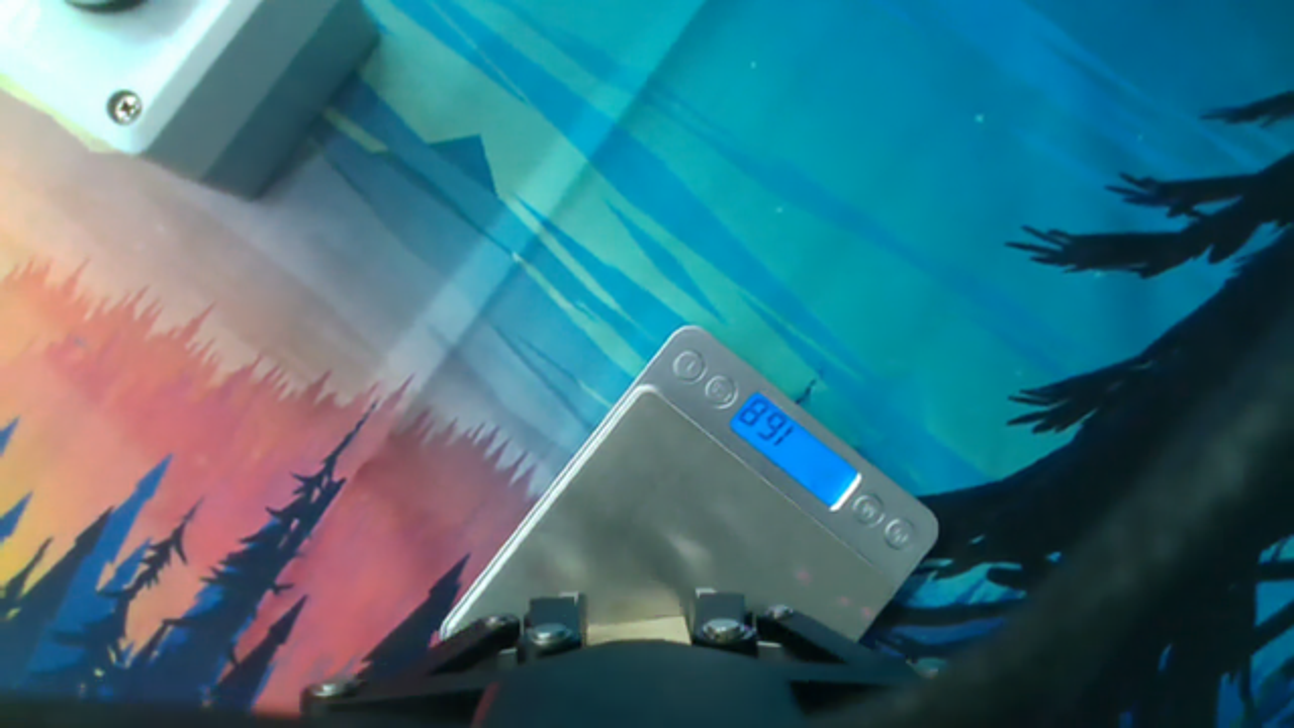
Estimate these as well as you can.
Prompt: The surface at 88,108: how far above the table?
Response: 7.1cm

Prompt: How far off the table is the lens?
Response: 28.6cm

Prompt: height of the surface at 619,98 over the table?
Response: 0.0cm

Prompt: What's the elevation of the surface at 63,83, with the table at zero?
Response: 7.2cm

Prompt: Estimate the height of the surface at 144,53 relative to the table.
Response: 7.2cm

